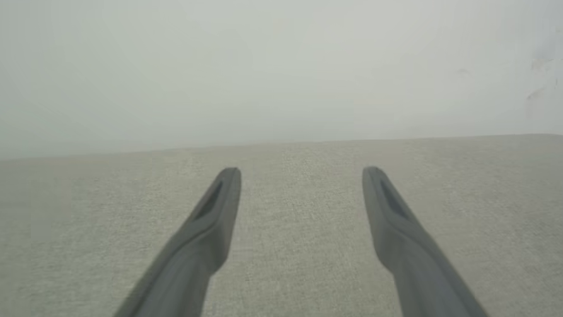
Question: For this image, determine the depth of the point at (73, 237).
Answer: Roughly 26.2 centimeters from the viewpoint.

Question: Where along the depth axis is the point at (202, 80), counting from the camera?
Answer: The camera is 52.4 centimeters from the point at (202, 80).

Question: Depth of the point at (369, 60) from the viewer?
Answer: Maybe 55.1 centimeters.

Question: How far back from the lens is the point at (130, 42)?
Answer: Estimated at 48.0 centimeters.

